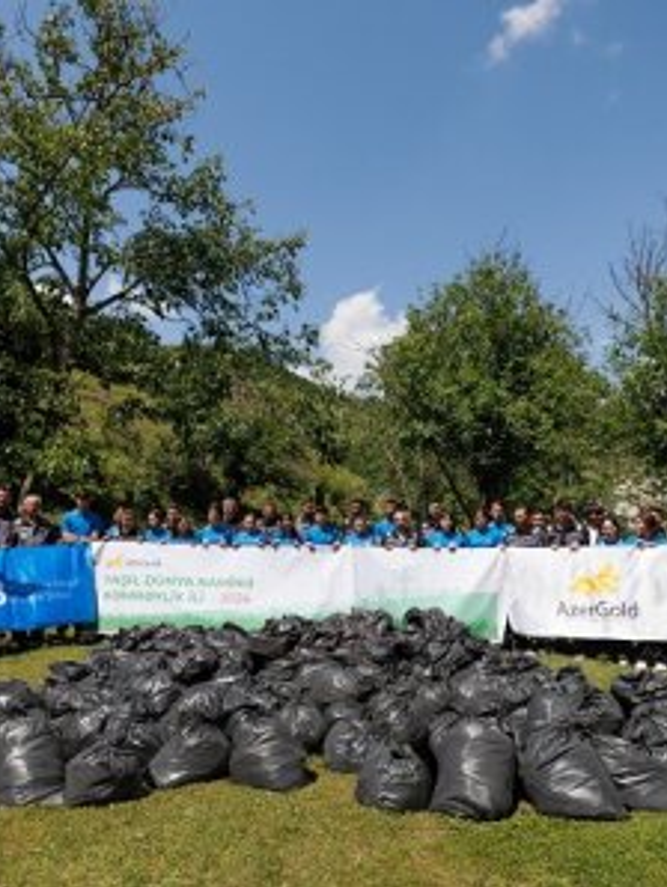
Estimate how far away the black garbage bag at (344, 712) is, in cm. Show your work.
Endpoints: (323, 713), (363, 711)
True size ≈ 31.7 cm
Size in pixels = √((363 - 323)² + (713 - 711)²) = 40 px
Focal length ≈ 850 px
Distance from the camera = focal length · true size / size in pixels = 850 · 31.7 / 40 = 673.6 cm
